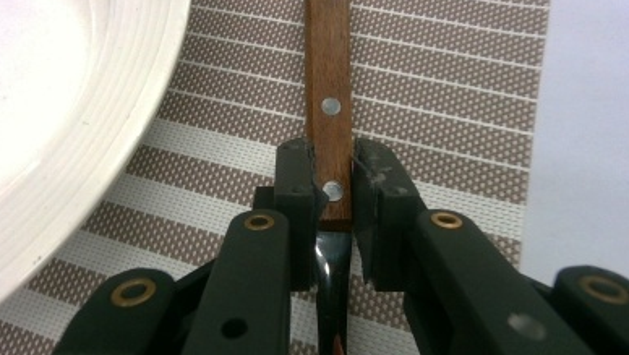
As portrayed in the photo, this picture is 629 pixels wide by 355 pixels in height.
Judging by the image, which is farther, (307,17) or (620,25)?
(620,25)

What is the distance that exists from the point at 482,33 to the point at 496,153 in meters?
0.048

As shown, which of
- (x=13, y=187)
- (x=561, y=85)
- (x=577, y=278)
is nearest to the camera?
(x=577, y=278)

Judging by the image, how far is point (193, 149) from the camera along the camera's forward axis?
0.402ft

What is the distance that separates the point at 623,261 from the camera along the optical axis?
105 millimetres

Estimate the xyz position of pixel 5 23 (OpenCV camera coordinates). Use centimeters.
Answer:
(-12.4, -6.2, 13.8)

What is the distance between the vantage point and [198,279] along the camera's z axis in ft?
0.228

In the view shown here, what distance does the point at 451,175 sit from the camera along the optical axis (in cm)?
11.5

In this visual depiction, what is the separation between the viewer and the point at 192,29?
0.455 ft

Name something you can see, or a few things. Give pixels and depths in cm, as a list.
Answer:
- fork [328,96]: 10.0 cm
- white plate [52,104]: 12.5 cm
- striped placemat [441,88]: 12.5 cm

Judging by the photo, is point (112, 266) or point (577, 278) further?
point (112, 266)

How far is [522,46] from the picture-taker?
0.421ft

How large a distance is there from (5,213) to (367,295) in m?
0.098

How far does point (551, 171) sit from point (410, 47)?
2.50 inches

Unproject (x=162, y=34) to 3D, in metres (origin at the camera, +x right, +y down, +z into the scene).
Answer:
(-0.042, -0.039, 0.096)

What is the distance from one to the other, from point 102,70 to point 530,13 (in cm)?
14.9

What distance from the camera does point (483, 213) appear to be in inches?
4.37

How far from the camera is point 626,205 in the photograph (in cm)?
10.9
